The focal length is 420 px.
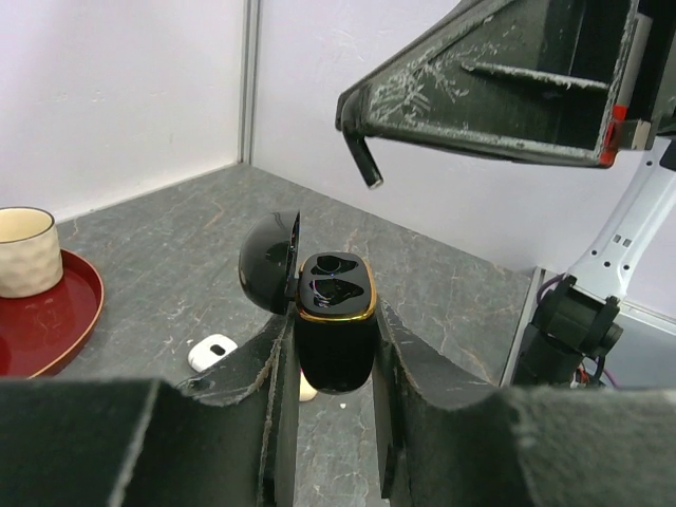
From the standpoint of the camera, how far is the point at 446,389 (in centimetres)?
7.4

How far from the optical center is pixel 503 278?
2.491ft

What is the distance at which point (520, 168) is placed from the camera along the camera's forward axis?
2.455ft

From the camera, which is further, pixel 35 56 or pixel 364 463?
pixel 35 56

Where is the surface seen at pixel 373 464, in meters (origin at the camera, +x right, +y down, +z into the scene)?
(0.030, 0.210, 0.413)

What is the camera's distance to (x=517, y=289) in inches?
28.96

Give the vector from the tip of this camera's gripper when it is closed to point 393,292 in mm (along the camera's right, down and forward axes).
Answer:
(81, 40, 516)

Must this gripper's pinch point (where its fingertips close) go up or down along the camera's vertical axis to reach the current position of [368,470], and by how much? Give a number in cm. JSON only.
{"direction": "down", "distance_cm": 19.4}

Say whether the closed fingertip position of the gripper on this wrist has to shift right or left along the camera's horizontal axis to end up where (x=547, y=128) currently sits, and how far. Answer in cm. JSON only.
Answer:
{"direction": "right", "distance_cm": 7.2}

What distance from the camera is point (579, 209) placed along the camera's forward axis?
72.9 cm

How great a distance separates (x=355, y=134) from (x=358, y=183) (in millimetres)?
805

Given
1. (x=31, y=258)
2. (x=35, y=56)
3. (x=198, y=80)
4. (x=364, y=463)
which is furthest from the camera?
(x=198, y=80)

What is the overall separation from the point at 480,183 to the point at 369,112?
0.726 metres

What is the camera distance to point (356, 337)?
0.398 ft

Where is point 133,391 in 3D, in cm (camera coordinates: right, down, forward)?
(-1.7, 1.1, 3.4)

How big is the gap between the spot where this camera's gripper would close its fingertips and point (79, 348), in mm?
435

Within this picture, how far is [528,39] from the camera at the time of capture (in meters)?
0.133

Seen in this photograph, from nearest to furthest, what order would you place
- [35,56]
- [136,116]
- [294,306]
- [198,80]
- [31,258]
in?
1. [294,306]
2. [31,258]
3. [35,56]
4. [136,116]
5. [198,80]

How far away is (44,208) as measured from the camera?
67.1cm

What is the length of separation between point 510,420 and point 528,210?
2.666 feet

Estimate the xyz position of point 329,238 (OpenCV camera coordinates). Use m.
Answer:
(-0.028, -0.033, 0.777)

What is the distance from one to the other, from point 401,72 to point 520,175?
2.325ft

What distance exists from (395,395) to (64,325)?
532 mm

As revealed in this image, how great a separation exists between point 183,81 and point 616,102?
84.2cm

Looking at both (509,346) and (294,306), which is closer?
(294,306)

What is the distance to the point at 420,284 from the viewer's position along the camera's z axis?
27.43 inches

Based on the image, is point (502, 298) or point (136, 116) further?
point (136, 116)
